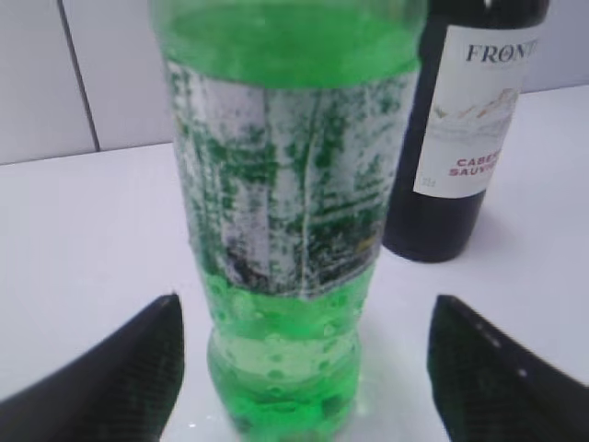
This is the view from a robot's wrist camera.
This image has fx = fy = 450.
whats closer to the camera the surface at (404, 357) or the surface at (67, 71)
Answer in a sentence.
The surface at (404, 357) is closer.
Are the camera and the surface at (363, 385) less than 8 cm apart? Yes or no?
No.
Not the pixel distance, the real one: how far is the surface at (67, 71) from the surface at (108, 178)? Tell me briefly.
Just about 7.8 cm.
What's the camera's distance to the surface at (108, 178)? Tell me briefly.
32.6 cm, roughly.
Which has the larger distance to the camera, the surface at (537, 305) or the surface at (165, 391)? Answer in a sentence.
My answer is the surface at (537, 305).
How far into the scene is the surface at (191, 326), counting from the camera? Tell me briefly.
Looks like 22.8 cm.
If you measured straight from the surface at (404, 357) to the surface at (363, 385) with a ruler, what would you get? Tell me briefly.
About 2.5 cm apart.
